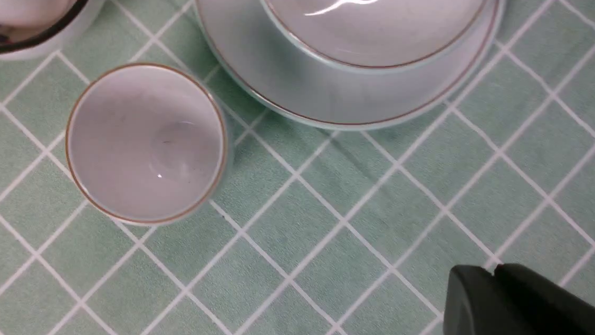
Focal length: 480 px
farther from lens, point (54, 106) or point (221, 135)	point (54, 106)
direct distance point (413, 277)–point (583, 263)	10.1 cm
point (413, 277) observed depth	28.1 cm
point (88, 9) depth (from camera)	25.2 cm
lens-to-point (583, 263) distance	28.1 cm
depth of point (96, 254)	28.4 cm
